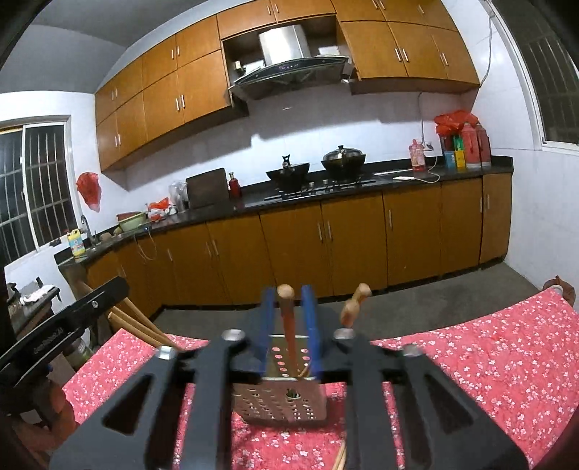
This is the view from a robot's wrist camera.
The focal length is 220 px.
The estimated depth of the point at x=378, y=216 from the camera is 128.8 centimetres.
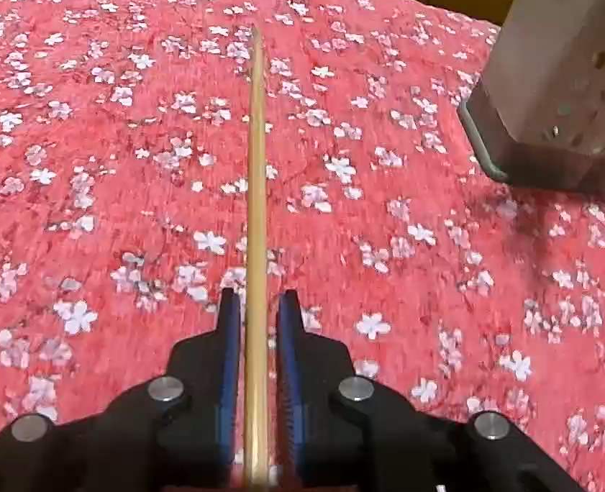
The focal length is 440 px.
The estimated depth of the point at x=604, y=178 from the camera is 19.9 centimetres.
